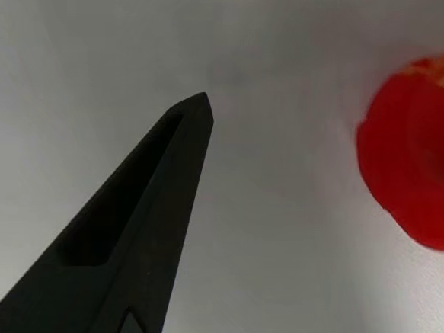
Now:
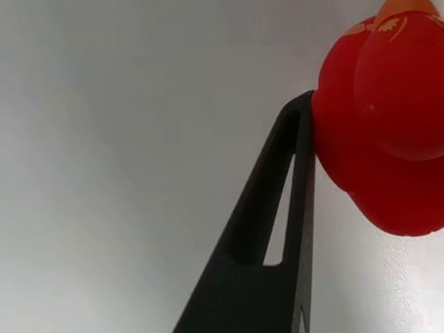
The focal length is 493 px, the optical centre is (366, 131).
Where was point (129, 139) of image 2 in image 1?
hidden
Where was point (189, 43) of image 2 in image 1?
[219, 68]
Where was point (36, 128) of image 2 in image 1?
[54, 154]
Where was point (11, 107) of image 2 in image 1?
[28, 131]
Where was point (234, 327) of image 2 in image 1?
on the gripper
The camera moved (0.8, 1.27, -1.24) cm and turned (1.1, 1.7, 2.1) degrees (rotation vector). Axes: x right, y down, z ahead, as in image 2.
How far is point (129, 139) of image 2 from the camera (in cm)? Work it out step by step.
In image 1: hidden, so can't triangulate
Depth by eye ≈ 14.5 cm
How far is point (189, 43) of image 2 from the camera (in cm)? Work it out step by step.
In image 1: (219, 68)
Lens distortion: small
Corrected for the turn = (219, 68) rotated by (-1.1, -1.7, -2.1) degrees = (201, 83)
Parallax in y = 83 − 43 = 40 px
Pixels from centre = 83 − 131 = -48 px
Depth = (focal length × move down − pixels from centre × move ahead) / parallax = (493 × 1.27 − (-48) × (-1.24)) / 40 = (626.11 − 59.52) / 40 = 566.59 / 40 = 14.2 cm
